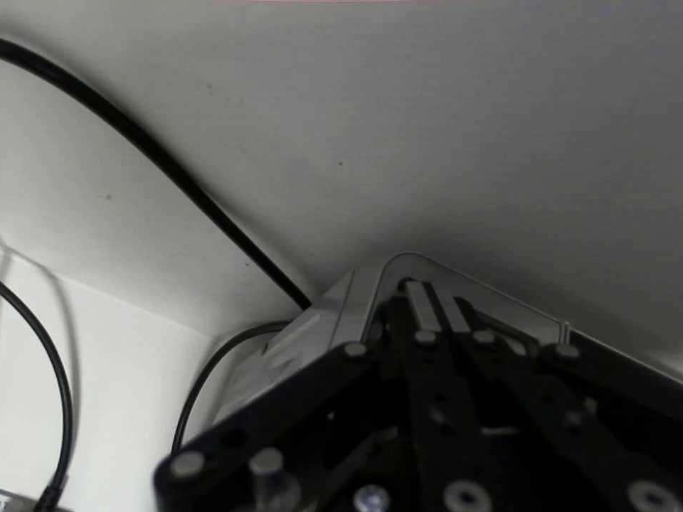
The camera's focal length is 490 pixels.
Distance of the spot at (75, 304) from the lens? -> 0.405 m
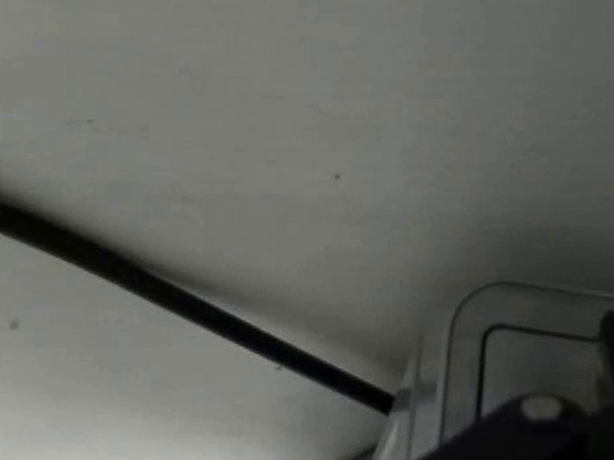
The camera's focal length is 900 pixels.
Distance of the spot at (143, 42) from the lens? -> 0.167 m
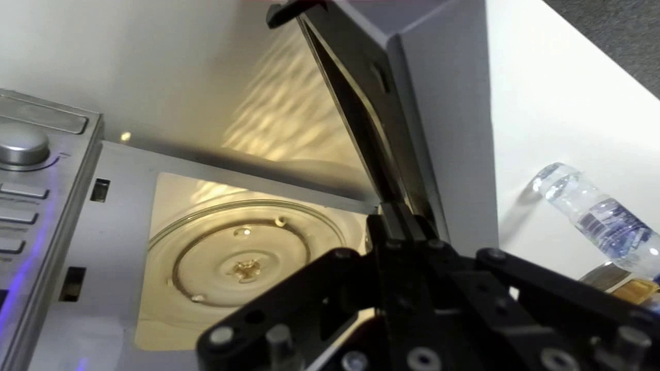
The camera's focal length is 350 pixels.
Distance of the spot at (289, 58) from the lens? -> 0.340 m
